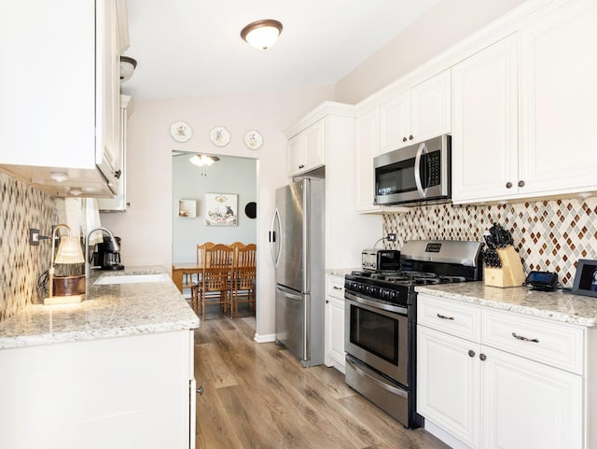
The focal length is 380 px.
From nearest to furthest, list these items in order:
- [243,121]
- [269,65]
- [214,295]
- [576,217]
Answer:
[576,217] < [269,65] < [243,121] < [214,295]

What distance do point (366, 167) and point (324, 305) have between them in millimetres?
1301

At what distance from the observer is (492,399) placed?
184 cm

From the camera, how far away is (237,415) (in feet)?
8.23

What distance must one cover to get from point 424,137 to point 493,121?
0.54m

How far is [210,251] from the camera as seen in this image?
17.6 feet

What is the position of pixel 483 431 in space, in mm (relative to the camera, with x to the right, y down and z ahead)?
(911, 1019, 1881)

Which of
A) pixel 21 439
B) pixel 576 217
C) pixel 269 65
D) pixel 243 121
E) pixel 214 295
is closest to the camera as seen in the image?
pixel 21 439

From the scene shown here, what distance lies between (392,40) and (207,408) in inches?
134

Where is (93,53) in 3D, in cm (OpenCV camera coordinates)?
(-66, -55, 123)

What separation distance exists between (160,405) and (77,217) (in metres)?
1.44

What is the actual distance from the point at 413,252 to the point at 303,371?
1.39 metres

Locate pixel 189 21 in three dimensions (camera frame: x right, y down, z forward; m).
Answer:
(-0.70, -1.30, 2.45)

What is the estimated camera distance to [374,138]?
3.20 m

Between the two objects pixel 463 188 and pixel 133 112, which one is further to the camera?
pixel 133 112

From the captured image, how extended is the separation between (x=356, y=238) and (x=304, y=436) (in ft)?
5.83

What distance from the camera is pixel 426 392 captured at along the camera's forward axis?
7.32ft

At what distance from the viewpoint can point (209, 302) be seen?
5656 millimetres

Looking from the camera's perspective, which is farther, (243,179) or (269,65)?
(243,179)

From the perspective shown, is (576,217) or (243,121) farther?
(243,121)

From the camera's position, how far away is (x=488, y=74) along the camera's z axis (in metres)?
2.18

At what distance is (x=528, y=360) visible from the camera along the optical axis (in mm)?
1682

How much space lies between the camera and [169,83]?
11.4 ft
